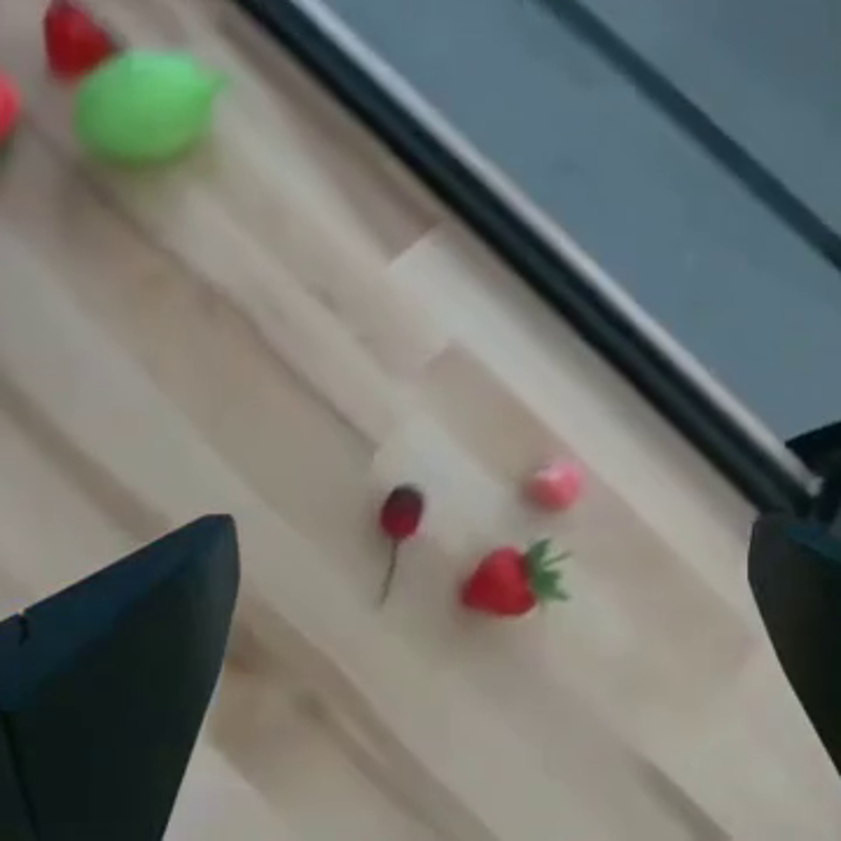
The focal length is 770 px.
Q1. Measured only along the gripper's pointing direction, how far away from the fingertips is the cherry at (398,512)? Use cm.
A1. roughly 22.2 centimetres

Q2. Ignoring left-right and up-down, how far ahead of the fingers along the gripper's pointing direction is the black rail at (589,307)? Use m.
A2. roughly 0.317 metres

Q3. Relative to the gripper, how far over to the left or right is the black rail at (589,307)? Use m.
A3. 0.067 metres to the right

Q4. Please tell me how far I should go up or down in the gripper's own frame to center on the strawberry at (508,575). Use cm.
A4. 13.4 centimetres down

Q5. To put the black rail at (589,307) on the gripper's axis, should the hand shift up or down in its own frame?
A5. down

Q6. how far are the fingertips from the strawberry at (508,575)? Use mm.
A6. roughly 246 millimetres

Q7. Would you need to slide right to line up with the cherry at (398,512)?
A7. no

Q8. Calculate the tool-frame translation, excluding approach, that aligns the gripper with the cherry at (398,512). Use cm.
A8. 3.3 centimetres to the left; 11.0 centimetres down

